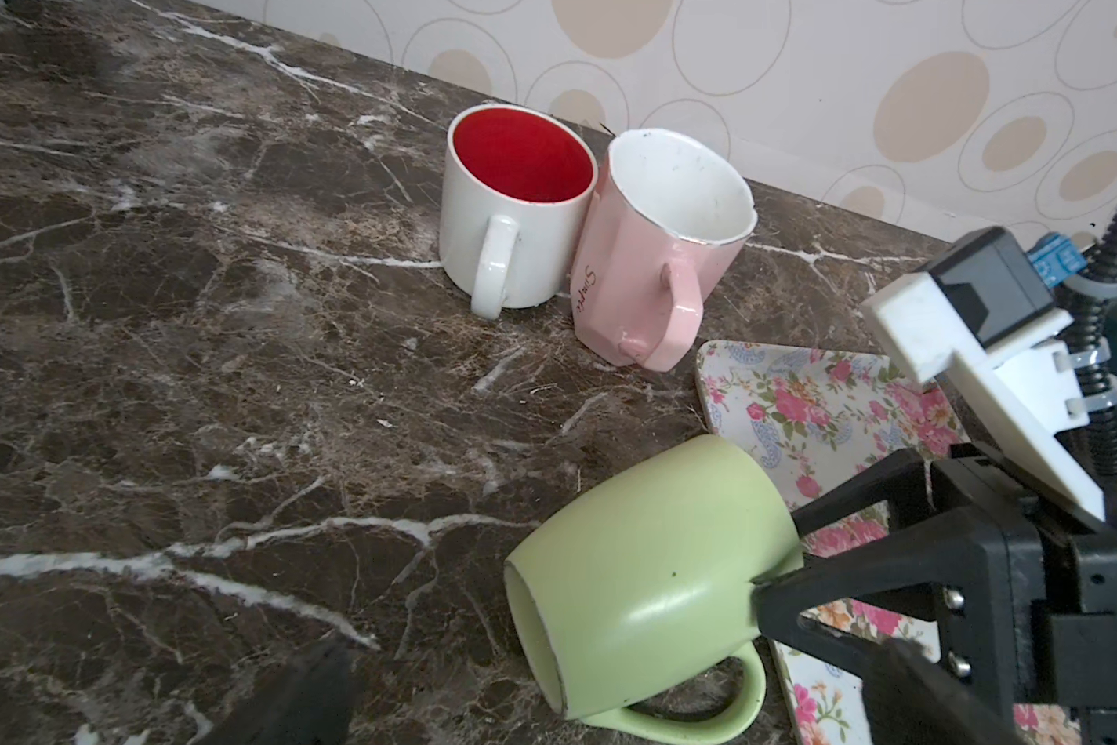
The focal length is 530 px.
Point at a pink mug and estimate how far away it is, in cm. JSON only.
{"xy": [671, 202], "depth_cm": 31.1}
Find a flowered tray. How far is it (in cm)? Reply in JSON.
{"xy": [817, 411], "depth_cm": 36.6}
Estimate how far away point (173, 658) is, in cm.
19.2
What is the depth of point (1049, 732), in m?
0.285
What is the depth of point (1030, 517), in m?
0.170
